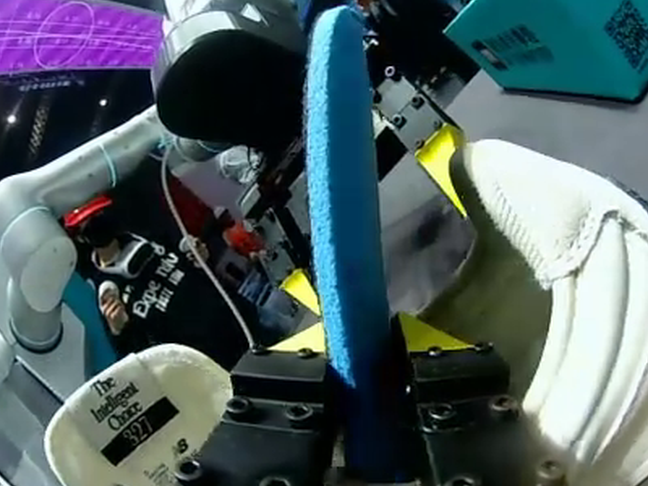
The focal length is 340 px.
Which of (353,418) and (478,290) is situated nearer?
(353,418)

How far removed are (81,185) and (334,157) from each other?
0.594 metres

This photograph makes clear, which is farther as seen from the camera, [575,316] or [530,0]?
[530,0]

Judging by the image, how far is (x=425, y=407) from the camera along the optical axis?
0.070m

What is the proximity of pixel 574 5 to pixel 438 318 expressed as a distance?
219 millimetres

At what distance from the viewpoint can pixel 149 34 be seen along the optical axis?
483.5cm

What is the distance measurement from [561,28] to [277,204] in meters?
0.244

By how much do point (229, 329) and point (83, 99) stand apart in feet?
18.556

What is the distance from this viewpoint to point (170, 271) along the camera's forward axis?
1372 mm

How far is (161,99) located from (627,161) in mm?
276

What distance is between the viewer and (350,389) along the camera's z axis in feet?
0.284

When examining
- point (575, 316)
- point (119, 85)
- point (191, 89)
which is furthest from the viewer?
point (119, 85)

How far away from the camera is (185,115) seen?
0.157m

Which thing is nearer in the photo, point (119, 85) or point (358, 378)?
point (358, 378)

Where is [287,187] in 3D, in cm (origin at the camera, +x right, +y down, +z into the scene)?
(-2.3, -3.4, 21.2)

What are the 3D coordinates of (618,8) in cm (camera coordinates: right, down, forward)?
(20.3, -15.7, 12.9)

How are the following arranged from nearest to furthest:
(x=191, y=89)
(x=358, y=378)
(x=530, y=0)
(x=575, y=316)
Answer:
(x=575, y=316) → (x=358, y=378) → (x=191, y=89) → (x=530, y=0)

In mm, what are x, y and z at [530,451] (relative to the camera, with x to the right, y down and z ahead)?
(40, 46, 53)

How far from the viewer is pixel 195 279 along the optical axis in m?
1.388

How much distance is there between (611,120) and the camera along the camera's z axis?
0.185 meters

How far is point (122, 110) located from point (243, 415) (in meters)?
6.731

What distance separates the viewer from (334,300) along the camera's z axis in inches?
3.36

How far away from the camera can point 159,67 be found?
0.447 feet
